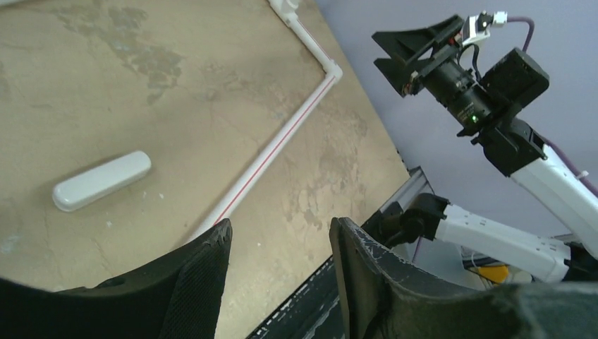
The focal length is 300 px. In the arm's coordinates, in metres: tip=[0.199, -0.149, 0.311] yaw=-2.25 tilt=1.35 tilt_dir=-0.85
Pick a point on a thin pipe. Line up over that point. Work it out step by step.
Thin pipe: at (218, 211)
Spot straight below the gripper: (140, 280)
Gap right in the image ≈ 0.085 m
Gap up in the image ≈ 0.103 m
Image right, in the arm's axes = (cos(yaw), sin(yaw)) = (cos(-2.25), sin(-2.25)) = (-0.628, -0.778)
Image up, in the arm's axes = (-sin(yaw), cos(yaw)) = (0.778, -0.628)
Move = gap right × image right + gap up × image up = 0.085 × (-0.628, -0.778) + 0.103 × (0.778, -0.628) = (0.027, -0.131) m
Target = tip + move = (0.199, -0.149) + (0.027, -0.131) = (0.226, -0.280) m
Length of the move = √(0.027² + (-0.131)²) = 0.134 m
Lined up already (within 0.02 m)? 0.134 ≥ 0.02, so no
